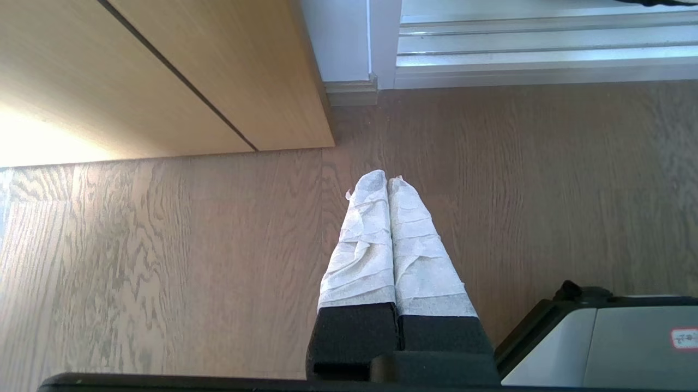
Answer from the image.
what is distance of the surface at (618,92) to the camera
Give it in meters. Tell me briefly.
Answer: Measured from the camera, the surface at (618,92) is 0.716 m away.
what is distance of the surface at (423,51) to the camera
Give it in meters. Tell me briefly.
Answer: Measured from the camera, the surface at (423,51) is 0.679 m away.
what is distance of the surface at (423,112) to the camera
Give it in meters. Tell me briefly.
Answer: Measured from the camera, the surface at (423,112) is 0.732 m away.
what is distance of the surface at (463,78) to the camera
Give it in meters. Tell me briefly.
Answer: Measured from the camera, the surface at (463,78) is 0.711 m away.
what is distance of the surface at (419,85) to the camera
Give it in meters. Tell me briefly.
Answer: Measured from the camera, the surface at (419,85) is 0.728 m away.
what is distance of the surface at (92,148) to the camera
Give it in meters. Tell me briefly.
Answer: Measured from the camera, the surface at (92,148) is 0.658 m away.
